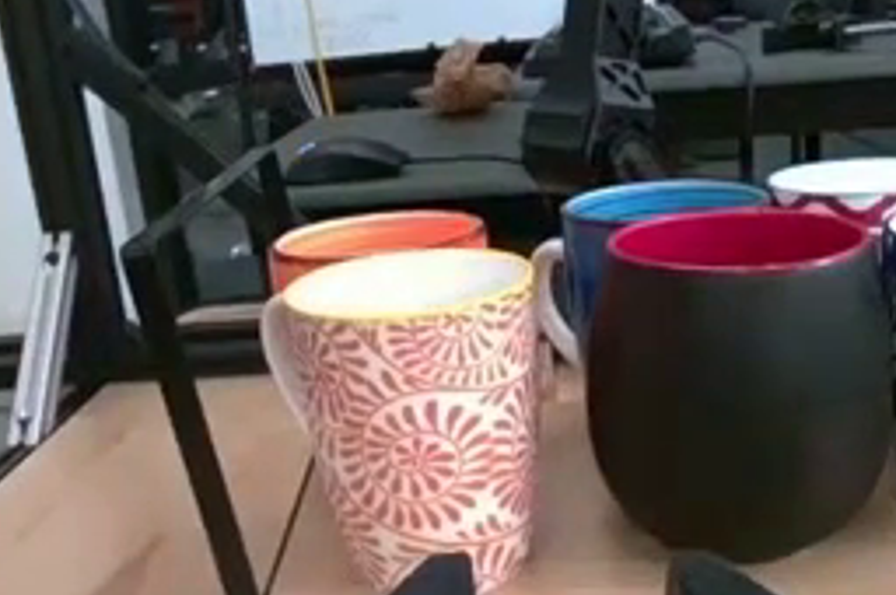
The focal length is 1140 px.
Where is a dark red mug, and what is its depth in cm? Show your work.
Pixel: (740, 337)
Edge pixels: (589, 385), (890, 385)
Apparent size = 890 − 589 = 301 px
Actual size ≈ 9.7 cm
Depth = focal length × actual size / apparent size = 1140 × 9.7 / 301 = 36.7 cm
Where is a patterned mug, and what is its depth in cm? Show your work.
Pixel: (404, 351)
Edge pixels: (299, 420), (537, 420)
Apparent size = 537 − 299 = 238 px
Actual size ≈ 7.8 cm
Depth = focal length × actual size / apparent size = 1140 × 7.8 / 238 = 37.4 cm
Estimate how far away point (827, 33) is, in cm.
107.5
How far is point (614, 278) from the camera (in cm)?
37.3
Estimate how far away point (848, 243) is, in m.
0.38
